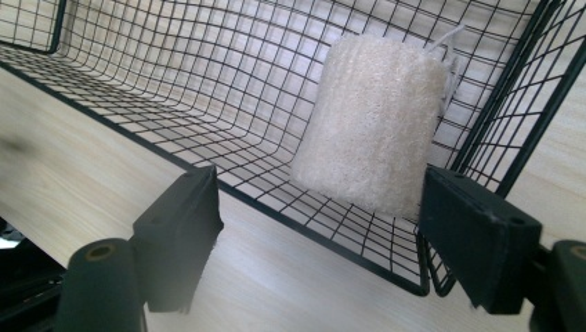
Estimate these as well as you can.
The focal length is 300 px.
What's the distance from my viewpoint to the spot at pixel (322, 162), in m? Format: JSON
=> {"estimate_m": 0.136}
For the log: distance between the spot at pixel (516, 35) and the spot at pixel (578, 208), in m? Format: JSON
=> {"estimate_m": 0.097}
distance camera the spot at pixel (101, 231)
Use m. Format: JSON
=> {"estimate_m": 0.291}
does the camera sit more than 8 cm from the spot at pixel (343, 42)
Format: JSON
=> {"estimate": true}
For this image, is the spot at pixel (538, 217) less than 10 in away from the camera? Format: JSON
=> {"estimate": true}
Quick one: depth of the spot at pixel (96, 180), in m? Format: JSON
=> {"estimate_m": 0.288}
